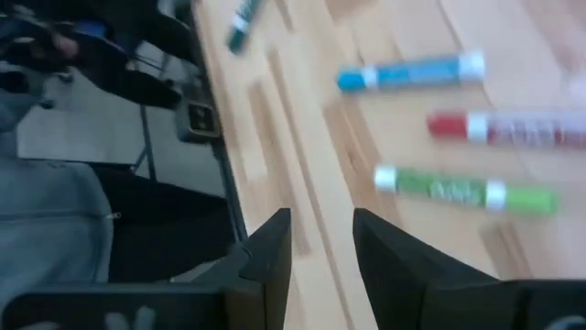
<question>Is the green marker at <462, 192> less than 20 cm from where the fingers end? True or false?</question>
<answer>true</answer>
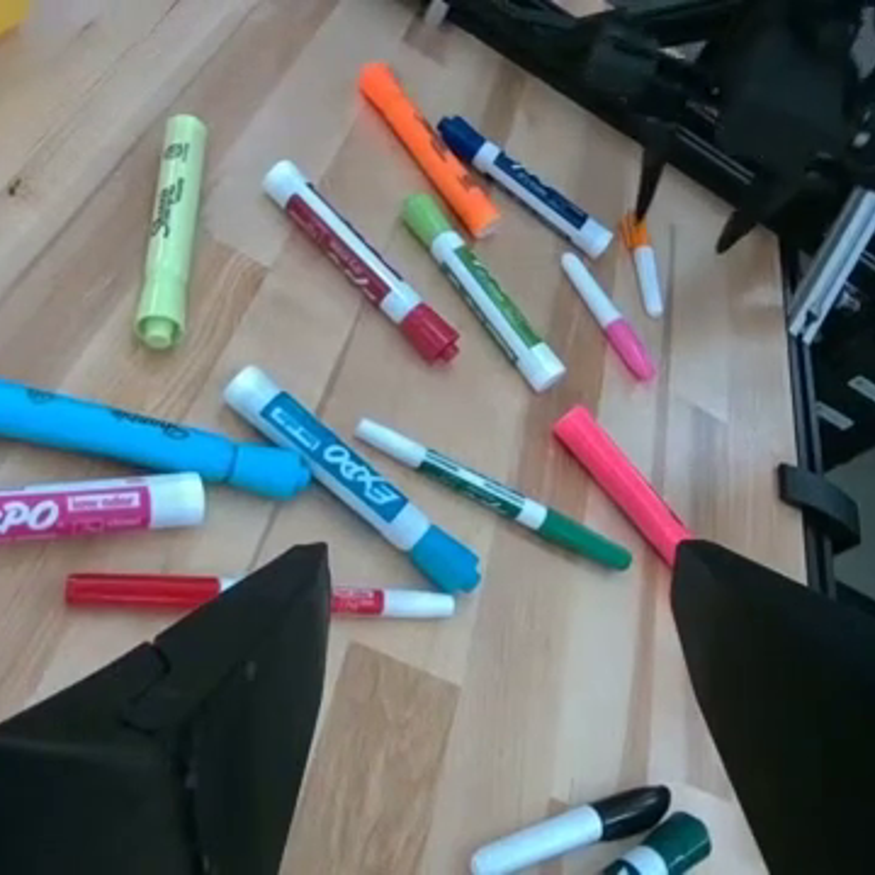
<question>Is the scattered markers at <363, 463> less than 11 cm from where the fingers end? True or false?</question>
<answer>false</answer>
